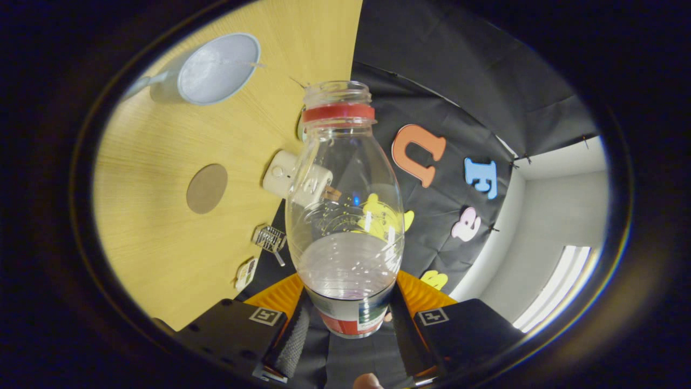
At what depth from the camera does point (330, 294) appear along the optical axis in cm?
8.9

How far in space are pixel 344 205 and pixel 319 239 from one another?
22mm

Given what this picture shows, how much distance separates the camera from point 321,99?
0.073 m

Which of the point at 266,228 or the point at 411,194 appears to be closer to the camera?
the point at 266,228

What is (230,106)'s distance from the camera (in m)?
0.206

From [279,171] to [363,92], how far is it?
392 mm

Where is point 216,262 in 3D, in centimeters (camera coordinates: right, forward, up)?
(-38.1, 36.1, -19.9)

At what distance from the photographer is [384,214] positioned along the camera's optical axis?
82 millimetres

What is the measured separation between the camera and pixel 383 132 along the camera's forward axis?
2.569 ft

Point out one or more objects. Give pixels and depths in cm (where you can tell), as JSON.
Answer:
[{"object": "pale cup", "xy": [216, 67]}, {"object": "little white tag", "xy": [246, 274]}, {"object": "round brown coaster", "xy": [207, 187], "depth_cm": 25.6}]

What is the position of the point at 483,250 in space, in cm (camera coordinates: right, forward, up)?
(109.9, 111.5, -46.8)

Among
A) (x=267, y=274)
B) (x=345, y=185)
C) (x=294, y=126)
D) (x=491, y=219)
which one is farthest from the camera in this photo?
(x=491, y=219)

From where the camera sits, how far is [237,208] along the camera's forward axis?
410 millimetres

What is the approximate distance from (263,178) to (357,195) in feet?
1.606

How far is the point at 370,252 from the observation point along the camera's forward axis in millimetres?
82

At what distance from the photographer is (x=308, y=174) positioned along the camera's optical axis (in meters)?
0.079

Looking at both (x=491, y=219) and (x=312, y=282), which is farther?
(x=491, y=219)

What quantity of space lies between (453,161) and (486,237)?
752 millimetres
